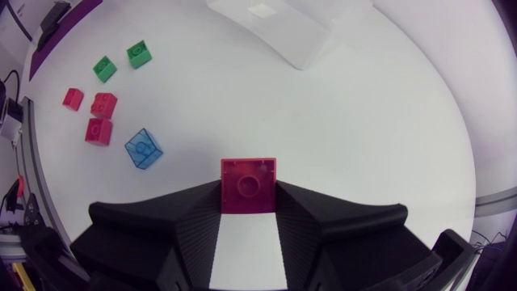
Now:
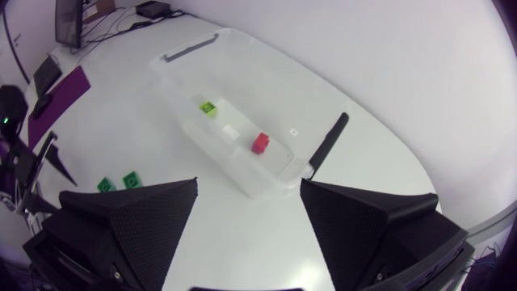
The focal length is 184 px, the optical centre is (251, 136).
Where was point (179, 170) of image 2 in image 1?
[201, 38]
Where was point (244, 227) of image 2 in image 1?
[287, 102]
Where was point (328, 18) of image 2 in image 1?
out of view
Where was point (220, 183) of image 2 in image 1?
[254, 50]
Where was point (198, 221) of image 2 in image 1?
[221, 91]
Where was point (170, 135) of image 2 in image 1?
[192, 11]
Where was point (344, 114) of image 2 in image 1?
out of view
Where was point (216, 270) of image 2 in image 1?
hidden
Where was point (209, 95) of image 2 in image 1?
out of view
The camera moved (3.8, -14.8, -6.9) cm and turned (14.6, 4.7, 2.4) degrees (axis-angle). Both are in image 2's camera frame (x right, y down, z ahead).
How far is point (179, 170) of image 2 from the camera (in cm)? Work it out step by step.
Same point in image 1: (201, 38)
Lens distortion: too large to triangulate
Depth ≈ 33.7 cm
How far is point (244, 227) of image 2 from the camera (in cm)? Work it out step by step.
Same point in image 1: (287, 102)
Lens distortion: too large to triangulate
Depth ≈ 29.8 cm
